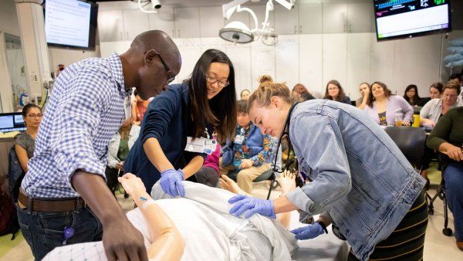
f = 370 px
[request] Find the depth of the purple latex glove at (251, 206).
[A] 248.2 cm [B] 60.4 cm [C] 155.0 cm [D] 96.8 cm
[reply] [C] 155.0 cm
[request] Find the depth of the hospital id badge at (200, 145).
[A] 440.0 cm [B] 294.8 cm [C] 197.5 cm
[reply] [C] 197.5 cm
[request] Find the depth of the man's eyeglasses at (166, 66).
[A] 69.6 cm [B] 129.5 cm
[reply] [B] 129.5 cm
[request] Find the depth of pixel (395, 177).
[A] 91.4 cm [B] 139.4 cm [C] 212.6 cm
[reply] [B] 139.4 cm
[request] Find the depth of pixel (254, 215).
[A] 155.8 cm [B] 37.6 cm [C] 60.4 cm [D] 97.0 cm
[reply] [A] 155.8 cm
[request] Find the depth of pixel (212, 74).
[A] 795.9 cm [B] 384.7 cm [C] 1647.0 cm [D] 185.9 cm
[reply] [D] 185.9 cm
